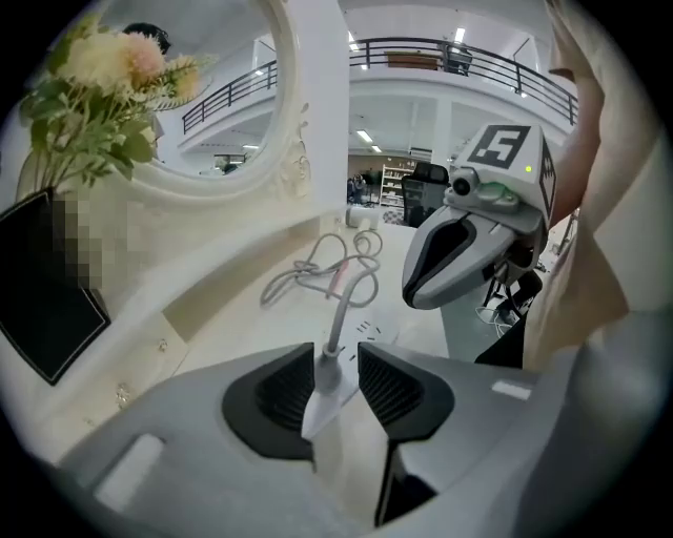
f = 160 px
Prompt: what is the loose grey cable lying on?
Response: the white tabletop

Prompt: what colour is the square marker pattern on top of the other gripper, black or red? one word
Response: Black

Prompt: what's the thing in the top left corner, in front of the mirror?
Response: It's a bunch of flowers with green leaves.

Prompt: Is the white power strip near [371, 328] located more distant from the camera compared to the spot at [223, 225]? (Y/N)
Response: N

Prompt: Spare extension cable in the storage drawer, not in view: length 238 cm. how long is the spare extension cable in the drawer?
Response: 238 cm

